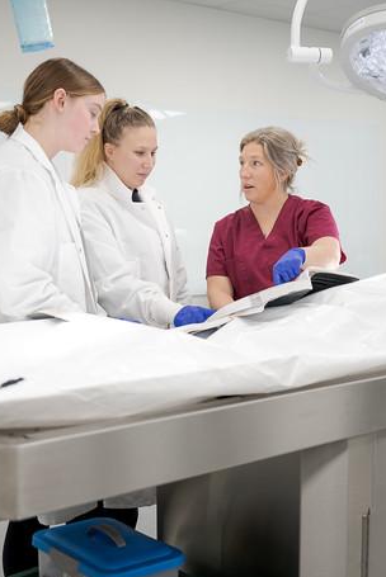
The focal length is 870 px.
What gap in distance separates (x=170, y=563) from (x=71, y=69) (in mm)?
1262

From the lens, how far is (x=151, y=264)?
262 centimetres

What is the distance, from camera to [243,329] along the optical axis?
65.5 inches

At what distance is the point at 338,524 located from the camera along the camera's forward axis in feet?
5.25

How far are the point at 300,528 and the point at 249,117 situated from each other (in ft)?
14.1

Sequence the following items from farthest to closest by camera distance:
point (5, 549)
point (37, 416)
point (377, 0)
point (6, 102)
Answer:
1. point (377, 0)
2. point (6, 102)
3. point (5, 549)
4. point (37, 416)

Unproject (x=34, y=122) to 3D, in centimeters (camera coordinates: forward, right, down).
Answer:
(224, -40, -42)

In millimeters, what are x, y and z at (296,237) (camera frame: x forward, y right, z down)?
(2800, 333, -163)

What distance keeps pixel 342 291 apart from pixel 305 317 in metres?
0.16

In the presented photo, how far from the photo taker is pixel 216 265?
2.96m

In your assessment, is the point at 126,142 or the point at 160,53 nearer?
the point at 126,142

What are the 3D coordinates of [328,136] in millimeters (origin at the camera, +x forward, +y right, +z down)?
(6011, 931, -1046)

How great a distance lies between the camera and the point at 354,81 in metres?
1.95

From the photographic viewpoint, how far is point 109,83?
4.92m

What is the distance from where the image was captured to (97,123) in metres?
2.40

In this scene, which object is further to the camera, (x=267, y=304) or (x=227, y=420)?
(x=267, y=304)

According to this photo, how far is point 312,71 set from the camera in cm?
224

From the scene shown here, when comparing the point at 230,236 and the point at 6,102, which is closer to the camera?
the point at 230,236

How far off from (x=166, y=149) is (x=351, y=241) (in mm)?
1685

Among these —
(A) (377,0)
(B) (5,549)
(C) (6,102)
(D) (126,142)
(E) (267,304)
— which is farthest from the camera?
(A) (377,0)

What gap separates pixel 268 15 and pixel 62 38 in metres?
1.56

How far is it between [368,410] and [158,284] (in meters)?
1.18

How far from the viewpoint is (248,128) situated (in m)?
5.59
